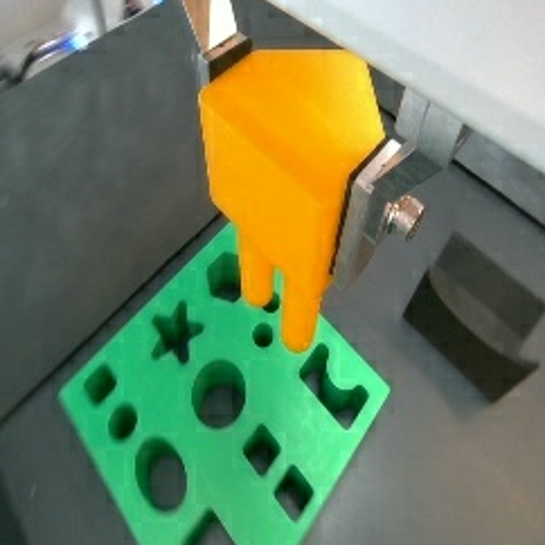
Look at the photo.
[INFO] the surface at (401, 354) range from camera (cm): 41.6
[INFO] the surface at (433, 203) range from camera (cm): 51.9
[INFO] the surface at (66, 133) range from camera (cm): 34.7
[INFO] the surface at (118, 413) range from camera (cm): 33.5
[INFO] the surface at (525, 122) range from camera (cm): 6.2
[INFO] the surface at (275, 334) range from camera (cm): 36.9
